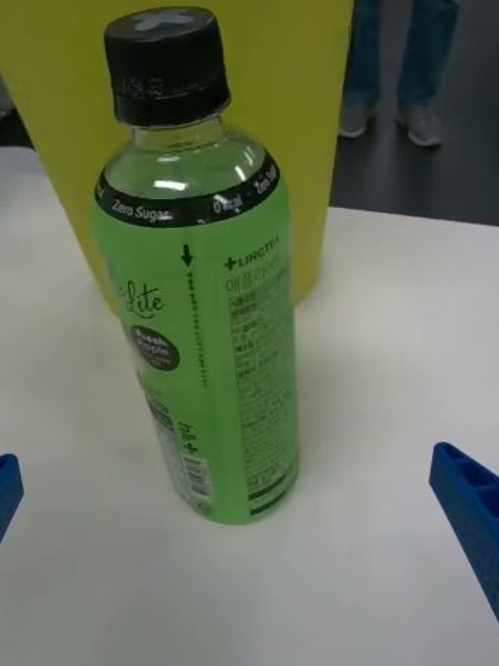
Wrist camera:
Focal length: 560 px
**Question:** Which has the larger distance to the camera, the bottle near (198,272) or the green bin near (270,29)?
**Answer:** The green bin

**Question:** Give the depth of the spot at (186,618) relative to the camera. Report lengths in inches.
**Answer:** Around 9.0 in

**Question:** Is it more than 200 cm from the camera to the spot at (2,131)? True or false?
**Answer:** True

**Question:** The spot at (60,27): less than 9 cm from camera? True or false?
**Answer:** False

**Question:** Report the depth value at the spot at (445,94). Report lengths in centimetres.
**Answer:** Around 217.8 cm

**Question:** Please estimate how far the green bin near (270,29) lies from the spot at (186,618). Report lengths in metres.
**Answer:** Around 0.240 m

